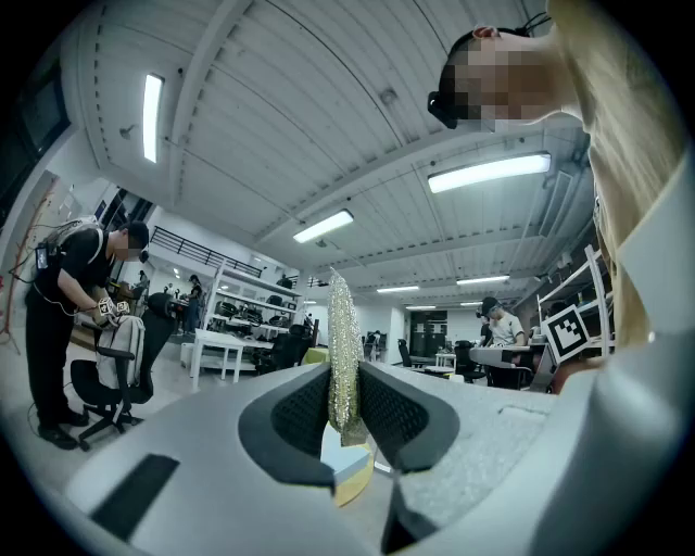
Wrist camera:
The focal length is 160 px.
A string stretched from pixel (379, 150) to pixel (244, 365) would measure 4.11 metres.
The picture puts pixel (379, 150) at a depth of 1.51 metres.
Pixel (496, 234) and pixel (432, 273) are 2.14 metres apart.
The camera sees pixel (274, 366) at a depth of 2.01 metres.
